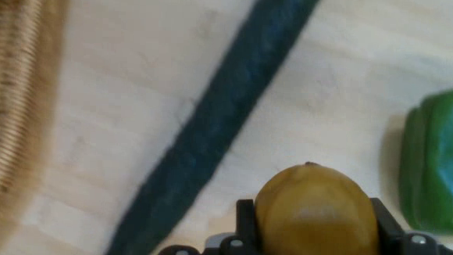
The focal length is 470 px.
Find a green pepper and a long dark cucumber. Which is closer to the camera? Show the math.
Green pepper: pixel (435, 166), depth ≈ 25.2 cm
Long dark cucumber: pixel (266, 37), depth ≈ 30.1 cm
Depths: 25.2 < 30.1
Closer to the camera: green pepper
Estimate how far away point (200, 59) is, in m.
0.344
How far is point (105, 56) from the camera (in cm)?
35.2
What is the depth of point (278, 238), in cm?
15.4
